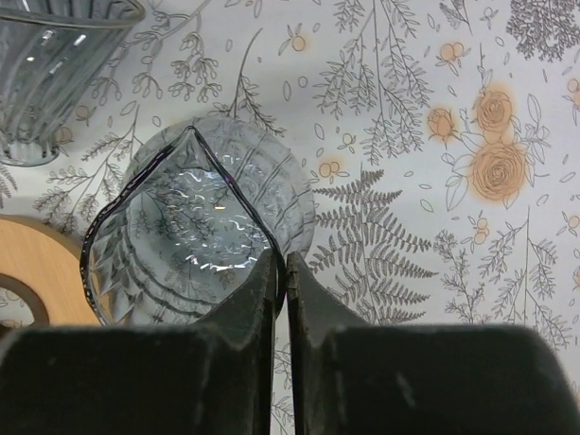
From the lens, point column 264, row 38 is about 22 cm away.
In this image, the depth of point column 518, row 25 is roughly 24 cm.
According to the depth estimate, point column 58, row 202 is 22 cm from the camera.
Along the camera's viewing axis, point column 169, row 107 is 22 cm out.
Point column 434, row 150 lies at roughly 25 cm from the camera.
